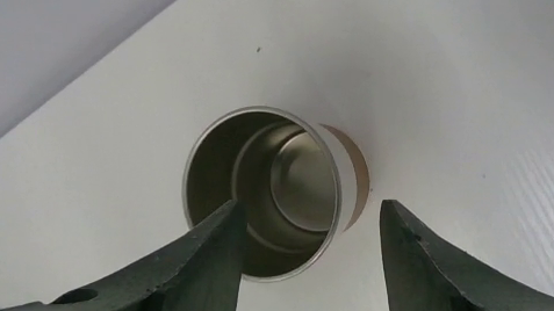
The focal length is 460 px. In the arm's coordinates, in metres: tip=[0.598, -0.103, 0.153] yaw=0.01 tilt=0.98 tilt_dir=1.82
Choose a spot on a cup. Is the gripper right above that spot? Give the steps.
Cup: pixel (297, 173)
Spot straight below the gripper: (386, 194)
Offset right in the picture ≈ -0.056 m
Offset up in the picture ≈ 0.013 m
Picture right, in the arm's axes = (cos(yaw), sin(yaw)) = (cos(0.01), sin(0.01)) = (1.000, 0.010)
Picture up, in the arm's axes = (-sin(yaw), cos(yaw)) = (-0.010, 1.000)
Move = offset right × picture right + offset up × picture up = -0.056 × (1.000, 0.010) + 0.013 × (-0.010, 1.000) = (-0.056, 0.012) m
New position = tip + move = (0.598, -0.103) + (-0.056, 0.012) = (0.542, -0.091) m
Length of the move = √((-0.056)² + 0.012²) = 0.057 m
Lined up (within 0.02 m)? 0.057 ≥ 0.02, so no
